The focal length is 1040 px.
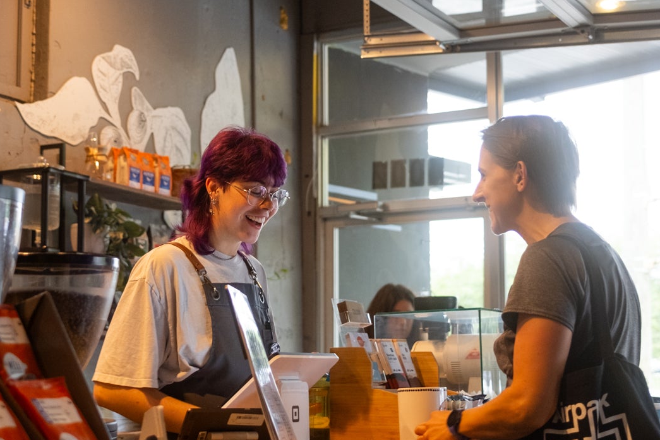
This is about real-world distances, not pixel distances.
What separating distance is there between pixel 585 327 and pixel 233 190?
100 cm

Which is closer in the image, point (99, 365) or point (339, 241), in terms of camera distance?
point (99, 365)

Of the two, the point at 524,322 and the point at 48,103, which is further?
the point at 48,103

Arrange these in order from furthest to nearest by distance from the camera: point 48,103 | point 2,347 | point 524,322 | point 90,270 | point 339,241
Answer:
point 339,241 → point 48,103 → point 524,322 → point 90,270 → point 2,347

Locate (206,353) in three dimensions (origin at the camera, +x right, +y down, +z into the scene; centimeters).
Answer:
(-28, 31, 237)

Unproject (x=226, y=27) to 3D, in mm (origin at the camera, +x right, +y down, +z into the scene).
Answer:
(-685, -1269, 6825)

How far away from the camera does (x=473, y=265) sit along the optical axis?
7.15 m

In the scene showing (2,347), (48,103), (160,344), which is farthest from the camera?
(48,103)

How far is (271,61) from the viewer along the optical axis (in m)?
7.31

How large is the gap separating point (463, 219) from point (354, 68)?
4.77 feet

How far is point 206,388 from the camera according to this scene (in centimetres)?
236

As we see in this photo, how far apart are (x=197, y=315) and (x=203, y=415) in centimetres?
70

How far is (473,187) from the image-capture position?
749cm

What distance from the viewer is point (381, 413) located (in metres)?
2.18

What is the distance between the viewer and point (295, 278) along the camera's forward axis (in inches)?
291

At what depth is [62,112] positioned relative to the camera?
17.3 feet

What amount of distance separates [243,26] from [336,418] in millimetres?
5133

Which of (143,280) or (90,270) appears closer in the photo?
(90,270)

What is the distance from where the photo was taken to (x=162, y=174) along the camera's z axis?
221 inches

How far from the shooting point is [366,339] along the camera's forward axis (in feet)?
7.51

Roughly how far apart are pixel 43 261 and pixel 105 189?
3.99 metres

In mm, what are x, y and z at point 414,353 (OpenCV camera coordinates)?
(204, 327, 2544)

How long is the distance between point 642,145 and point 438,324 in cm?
455
